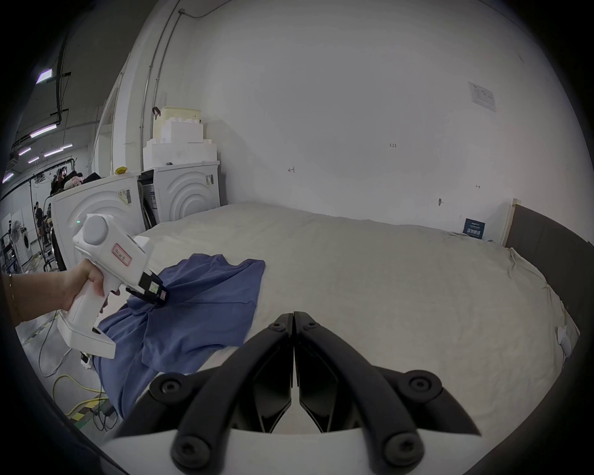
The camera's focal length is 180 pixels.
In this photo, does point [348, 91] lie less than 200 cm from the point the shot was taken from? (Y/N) Y
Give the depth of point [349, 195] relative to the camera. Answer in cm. approx. 104.5 cm
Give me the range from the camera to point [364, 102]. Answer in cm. approx. 79.4 cm
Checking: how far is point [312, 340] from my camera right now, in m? approx. 0.073 m
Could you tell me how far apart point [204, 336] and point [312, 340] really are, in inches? approx. 11.1 in
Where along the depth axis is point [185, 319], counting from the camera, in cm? approx. 27.5 cm
